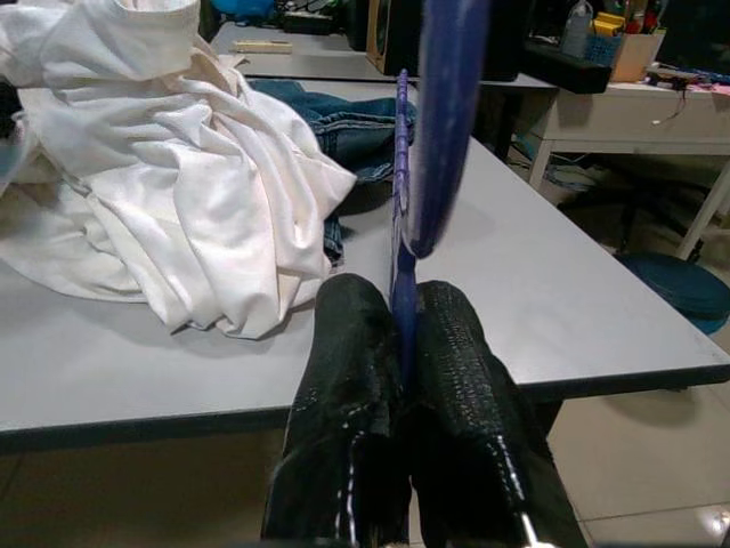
**Question:** how far away is the surface at <301, 388> from the surface at <359, 295>
Answer in cm. Tell me briefly.
**Answer:** Approximately 2.0 cm.

**Question:** Report the depth value at the surface at <219, 419>. Answer in cm. Answer in a sentence.
**Answer:** The depth is 20.1 cm.

**Question:** So how far away from us is the surface at <25, 258> in this picture? Answer in cm. Answer in a sentence.
**Answer:** The surface at <25, 258> sits about 26.1 cm away.

**Question:** Estimate depth: the surface at <301, 388>. Answer in cm. Answer in a sentence.
**Answer:** It's about 6.7 cm away.

**Question:** I'm trying to figure out if the surface at <185, 416> or the surface at <106, 226> is closer to the camera. Which? Answer in a sentence.
**Answer:** The surface at <185, 416> is closest.

**Question:** Roughly how much farther back than the surface at <359, 295> is the surface at <653, 101>? Answer in cm. Answer in a sentence.
**Answer:** It's 90.3 cm farther away.

**Question:** Tell me how far it is between the surface at <25, 258> and the surface at <219, 419>. Answer in cm. Tell me briefly.
**Answer:** approx 16.0 cm

